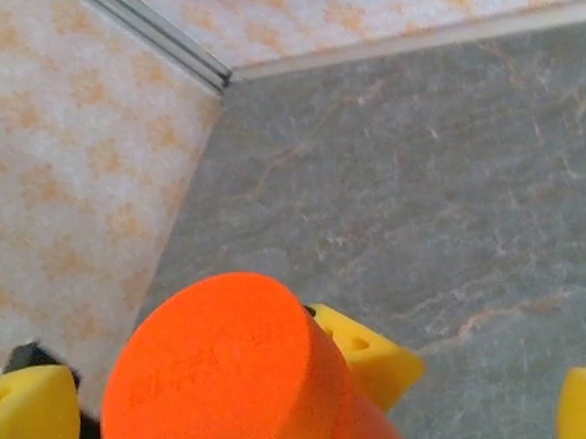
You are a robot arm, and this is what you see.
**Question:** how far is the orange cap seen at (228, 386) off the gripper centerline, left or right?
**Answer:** Left 1.8 cm

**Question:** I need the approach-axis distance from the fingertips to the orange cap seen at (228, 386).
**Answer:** 1.9 cm

